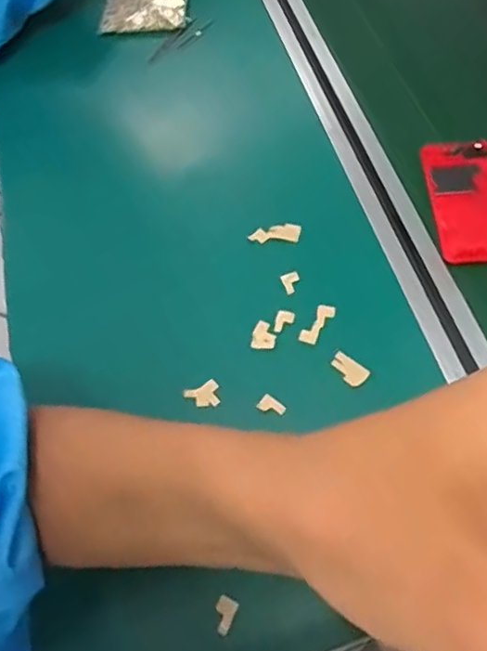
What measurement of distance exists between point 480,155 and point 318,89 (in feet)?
0.559

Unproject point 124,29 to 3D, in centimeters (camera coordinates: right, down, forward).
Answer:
(-12.8, -31.8, 61.5)

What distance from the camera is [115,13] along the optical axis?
620 mm

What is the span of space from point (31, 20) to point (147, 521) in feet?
1.988

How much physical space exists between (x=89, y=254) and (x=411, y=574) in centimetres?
72.0

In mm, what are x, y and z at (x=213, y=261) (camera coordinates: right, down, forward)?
(-41, -94, 850)

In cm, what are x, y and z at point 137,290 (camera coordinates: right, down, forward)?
(-14.9, -5.4, 85.8)

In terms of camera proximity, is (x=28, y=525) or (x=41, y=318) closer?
(x=28, y=525)

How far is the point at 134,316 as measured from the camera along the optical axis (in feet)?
2.858

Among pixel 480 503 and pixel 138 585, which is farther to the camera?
pixel 138 585

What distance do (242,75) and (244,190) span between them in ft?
0.545

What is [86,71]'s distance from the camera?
0.641 metres

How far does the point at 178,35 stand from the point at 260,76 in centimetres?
10.5

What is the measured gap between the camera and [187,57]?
61.6cm

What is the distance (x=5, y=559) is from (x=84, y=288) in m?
0.568

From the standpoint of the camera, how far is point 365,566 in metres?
0.151

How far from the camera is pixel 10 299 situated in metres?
0.806

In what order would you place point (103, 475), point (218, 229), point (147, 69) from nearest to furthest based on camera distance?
point (103, 475)
point (147, 69)
point (218, 229)

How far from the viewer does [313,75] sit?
563 millimetres

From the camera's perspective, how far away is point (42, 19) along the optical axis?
0.641 m

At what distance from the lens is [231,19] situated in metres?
0.594

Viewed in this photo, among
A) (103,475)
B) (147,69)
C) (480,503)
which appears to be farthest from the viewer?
(147,69)

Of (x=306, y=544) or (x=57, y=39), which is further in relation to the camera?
(x=57, y=39)
